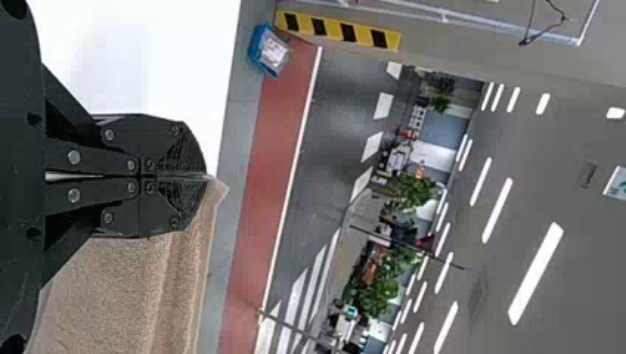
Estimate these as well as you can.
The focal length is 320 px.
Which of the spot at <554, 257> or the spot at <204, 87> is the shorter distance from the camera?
the spot at <204, 87>

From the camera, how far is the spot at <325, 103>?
about 3.5 metres

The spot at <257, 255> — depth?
about 3.1 metres

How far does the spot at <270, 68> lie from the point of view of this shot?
about 2.0 metres

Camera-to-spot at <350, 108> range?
about 4.6 metres

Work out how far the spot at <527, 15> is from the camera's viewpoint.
about 1.5 metres

